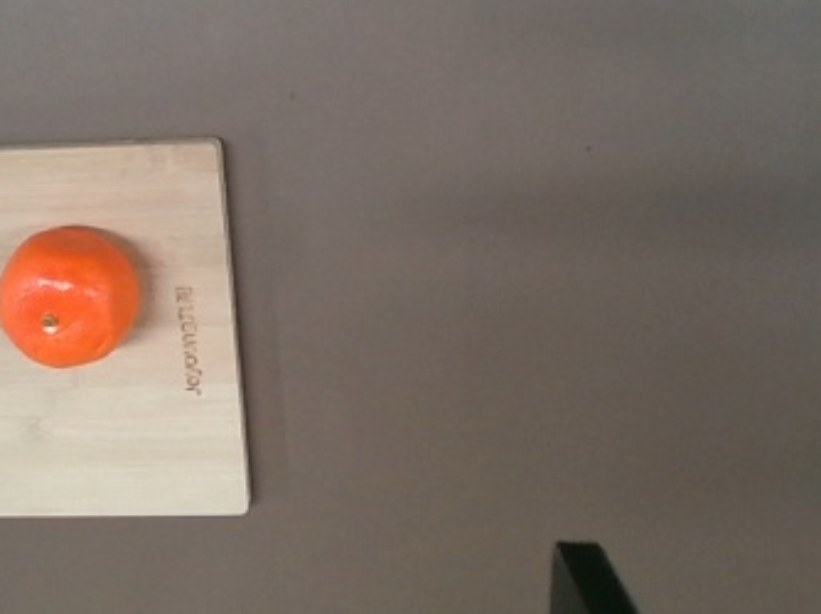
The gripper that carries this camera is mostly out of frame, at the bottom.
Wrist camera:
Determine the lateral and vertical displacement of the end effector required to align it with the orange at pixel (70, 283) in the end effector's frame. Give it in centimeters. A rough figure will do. 13 centimetres to the left, 1 centimetre up.
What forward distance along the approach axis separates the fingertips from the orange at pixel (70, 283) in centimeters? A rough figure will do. Around 33 centimetres.
